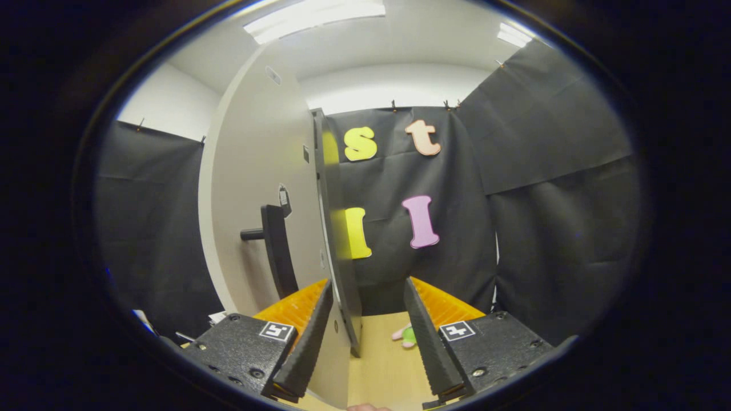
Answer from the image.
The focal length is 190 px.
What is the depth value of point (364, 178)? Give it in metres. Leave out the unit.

0.980

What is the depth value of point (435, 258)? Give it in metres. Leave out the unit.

0.855

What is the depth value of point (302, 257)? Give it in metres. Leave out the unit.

0.262

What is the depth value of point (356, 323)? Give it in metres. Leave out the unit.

0.499

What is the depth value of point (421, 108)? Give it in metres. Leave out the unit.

0.980

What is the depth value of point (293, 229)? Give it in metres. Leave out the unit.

0.246

